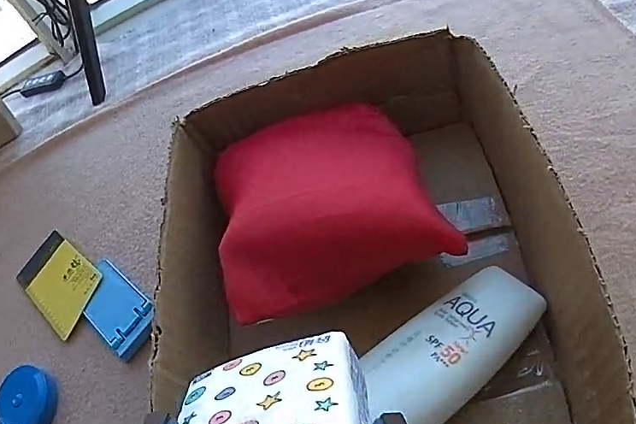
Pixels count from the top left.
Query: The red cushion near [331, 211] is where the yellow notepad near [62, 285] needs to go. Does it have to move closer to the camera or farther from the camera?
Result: closer
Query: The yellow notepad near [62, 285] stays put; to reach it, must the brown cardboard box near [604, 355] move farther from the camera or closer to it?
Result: farther
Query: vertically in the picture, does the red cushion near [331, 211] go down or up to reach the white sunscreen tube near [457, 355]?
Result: down
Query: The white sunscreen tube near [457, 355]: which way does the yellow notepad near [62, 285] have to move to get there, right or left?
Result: right
